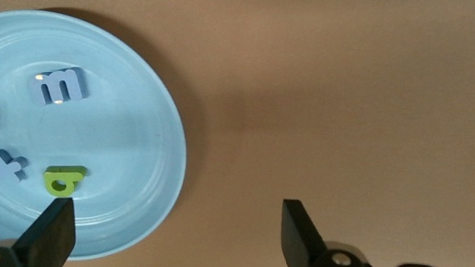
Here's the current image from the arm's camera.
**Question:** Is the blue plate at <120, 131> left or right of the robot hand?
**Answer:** left

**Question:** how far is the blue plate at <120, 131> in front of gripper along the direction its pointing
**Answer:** 4.4 in

